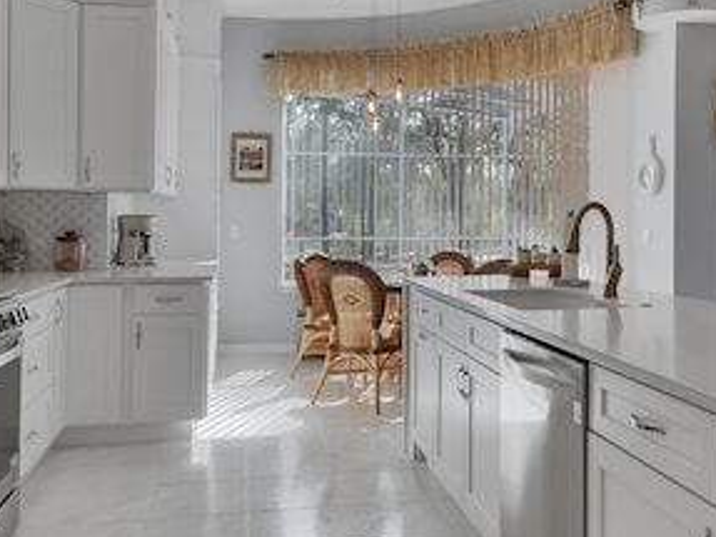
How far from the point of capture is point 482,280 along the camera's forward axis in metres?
4.06

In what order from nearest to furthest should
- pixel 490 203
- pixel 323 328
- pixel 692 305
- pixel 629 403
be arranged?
pixel 629 403 < pixel 692 305 < pixel 323 328 < pixel 490 203

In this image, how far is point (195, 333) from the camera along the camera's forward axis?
4571 mm

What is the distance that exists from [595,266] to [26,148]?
404cm

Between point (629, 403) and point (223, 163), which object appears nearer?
point (629, 403)

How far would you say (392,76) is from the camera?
7.44 meters

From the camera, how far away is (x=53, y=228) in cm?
506

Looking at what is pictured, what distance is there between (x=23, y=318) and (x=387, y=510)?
1.58 metres

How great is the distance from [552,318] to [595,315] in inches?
6.6

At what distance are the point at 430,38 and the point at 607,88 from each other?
179 centimetres

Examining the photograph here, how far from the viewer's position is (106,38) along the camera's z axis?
189 inches

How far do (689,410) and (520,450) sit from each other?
946 millimetres

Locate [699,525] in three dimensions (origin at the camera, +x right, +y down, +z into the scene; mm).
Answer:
(579, 435, 1404)

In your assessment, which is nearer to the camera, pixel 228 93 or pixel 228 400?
pixel 228 400

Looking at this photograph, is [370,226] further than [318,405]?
Yes

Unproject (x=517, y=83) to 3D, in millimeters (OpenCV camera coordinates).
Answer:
(1326, -1512, 7158)

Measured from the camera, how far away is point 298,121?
25.5 ft

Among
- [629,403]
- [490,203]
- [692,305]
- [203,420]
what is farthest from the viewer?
[490,203]

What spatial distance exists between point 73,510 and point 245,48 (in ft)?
16.6

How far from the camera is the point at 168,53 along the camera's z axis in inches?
224

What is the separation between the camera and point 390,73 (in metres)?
7.44

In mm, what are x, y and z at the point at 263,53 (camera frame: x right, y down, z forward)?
(-804, -1836, 7635)

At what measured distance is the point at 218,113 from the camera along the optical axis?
268 inches
